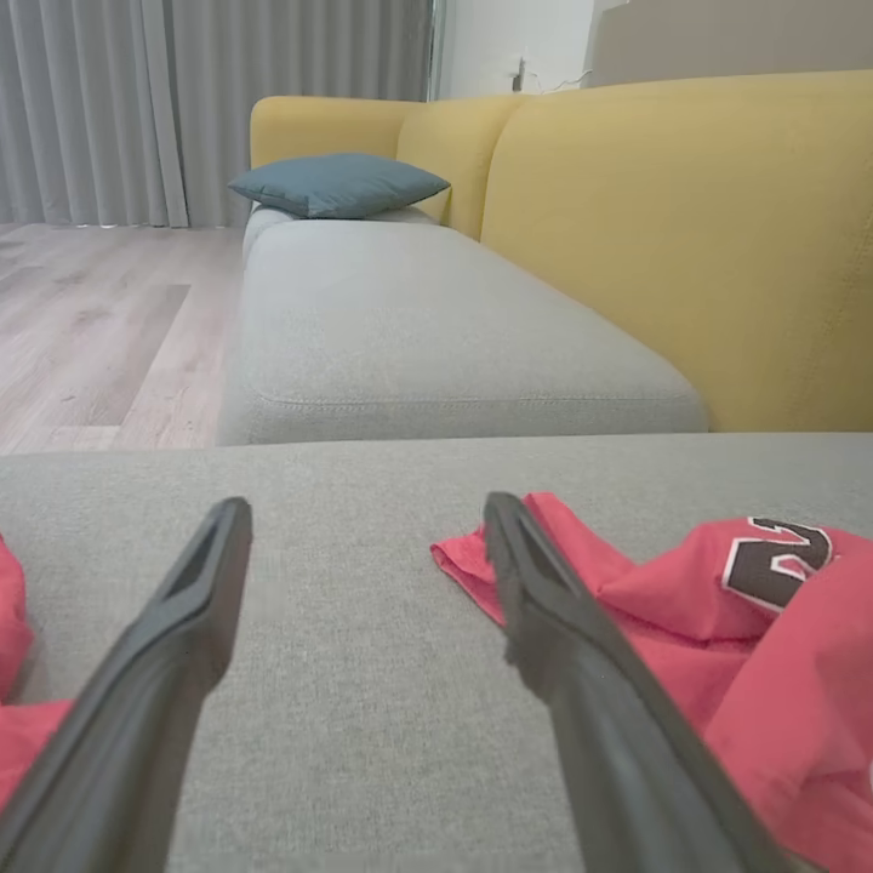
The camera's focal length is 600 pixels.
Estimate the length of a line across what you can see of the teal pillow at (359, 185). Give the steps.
Actual size ≈ 65.8 cm
Opposite edges: (229, 185), (448, 185)
Size in pixels = 448 - 229 = 219 px
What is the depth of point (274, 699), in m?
0.244
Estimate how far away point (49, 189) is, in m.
3.317
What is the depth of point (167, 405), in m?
1.352
